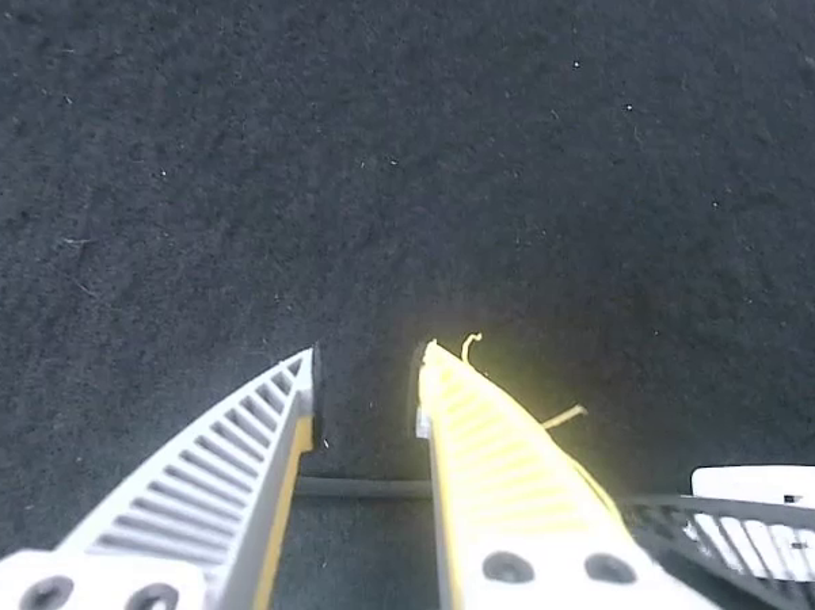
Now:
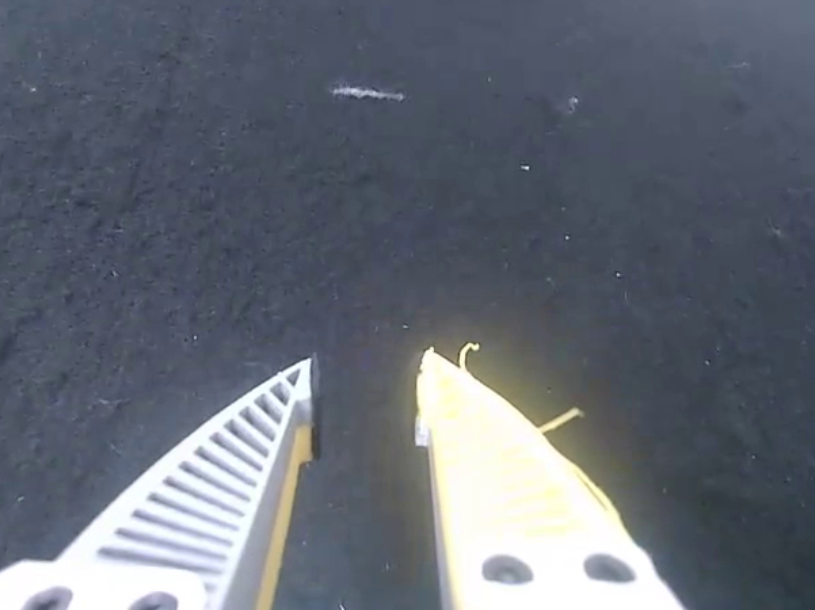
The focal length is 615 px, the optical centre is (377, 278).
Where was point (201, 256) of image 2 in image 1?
[166, 81]
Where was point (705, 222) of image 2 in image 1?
[734, 40]
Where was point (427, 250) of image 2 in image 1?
[422, 72]
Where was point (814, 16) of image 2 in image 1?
out of view
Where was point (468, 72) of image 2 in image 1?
out of view
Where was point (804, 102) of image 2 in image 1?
out of view
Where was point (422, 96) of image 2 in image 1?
out of view
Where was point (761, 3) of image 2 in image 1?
out of view
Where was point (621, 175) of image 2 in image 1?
out of view
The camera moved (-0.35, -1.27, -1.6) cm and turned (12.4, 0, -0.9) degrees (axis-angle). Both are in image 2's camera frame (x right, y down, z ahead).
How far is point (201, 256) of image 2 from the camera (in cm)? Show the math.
In image 1: (166, 81)
Lens distortion: small
Without the rotation = (166, 81) rotated by (-12.4, 0, 0.9) degrees = (177, 217)
Parallax in y = 217 - 256 = -39 px
Pixels from centre = 217 - 278 = -61 px
Depth = (focal length * move down - pixels from centre * move ahead) / parallax = (615 * (-1.27) - (-61) * (-1.6)) / (-39) = (-781.05 - 97.6) / (-39) = -878.65 / (-39) = 22.5 cm
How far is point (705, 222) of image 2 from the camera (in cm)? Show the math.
In image 1: (734, 40)
Lens distortion: small
Without the rotation = (734, 40) rotated by (-12.4, 0, 0.9) degrees = (717, 188)
Parallax in y = 188 - 222 = -34 px
Pixels from centre = 188 - 278 = -90 px
Depth = (focal length * move down - pixels from centre * move ahead) / parallax = (615 * (-1.27) - (-90) * (-1.6)) / (-34) = (-781.05 - 144) / (-34) = -925.05 / (-34) = 27.2 cm
